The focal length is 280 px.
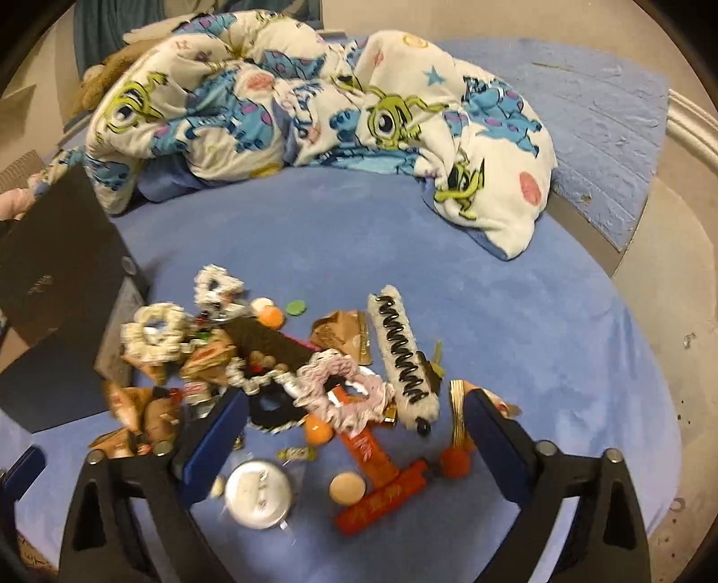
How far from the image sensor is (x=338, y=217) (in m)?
0.402

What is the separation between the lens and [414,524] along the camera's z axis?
5.69 inches

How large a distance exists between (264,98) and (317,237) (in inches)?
17.93

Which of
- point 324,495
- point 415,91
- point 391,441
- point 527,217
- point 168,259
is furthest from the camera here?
point 415,91

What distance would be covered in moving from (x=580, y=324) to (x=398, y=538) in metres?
0.277

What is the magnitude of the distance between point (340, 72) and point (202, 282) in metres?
0.642

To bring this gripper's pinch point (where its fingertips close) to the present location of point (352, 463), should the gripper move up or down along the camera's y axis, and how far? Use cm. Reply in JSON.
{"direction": "down", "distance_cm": 7.7}

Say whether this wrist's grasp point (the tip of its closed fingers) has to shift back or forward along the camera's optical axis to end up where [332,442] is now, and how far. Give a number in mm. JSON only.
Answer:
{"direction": "forward", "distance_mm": 62}

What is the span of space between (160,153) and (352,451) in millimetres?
711

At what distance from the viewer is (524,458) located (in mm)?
59

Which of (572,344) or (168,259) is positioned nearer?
(572,344)

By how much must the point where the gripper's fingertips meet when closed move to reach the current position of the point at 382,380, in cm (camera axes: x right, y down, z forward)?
(2.2, 2.3, 9.4)

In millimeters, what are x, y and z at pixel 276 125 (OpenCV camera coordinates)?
(-179, -423, 513)

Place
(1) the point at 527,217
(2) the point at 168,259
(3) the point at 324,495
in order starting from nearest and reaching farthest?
1. (3) the point at 324,495
2. (1) the point at 527,217
3. (2) the point at 168,259

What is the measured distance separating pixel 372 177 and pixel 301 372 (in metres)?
0.446

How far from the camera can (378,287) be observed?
0.295 metres

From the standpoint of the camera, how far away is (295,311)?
0.278 meters

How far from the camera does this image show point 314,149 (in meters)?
0.561

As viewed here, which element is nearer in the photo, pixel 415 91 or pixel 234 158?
pixel 415 91

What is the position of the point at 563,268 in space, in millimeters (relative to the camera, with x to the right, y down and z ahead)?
(281, -54, 288)

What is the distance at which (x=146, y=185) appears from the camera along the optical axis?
1.782 feet

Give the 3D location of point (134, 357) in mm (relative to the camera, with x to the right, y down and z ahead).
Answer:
(-221, 49, 209)

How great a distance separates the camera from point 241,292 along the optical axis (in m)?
0.308

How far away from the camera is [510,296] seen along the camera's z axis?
26.7 cm

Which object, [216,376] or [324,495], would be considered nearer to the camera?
[324,495]

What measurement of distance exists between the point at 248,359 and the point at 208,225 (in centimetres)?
35.2

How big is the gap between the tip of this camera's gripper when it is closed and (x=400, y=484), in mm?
97
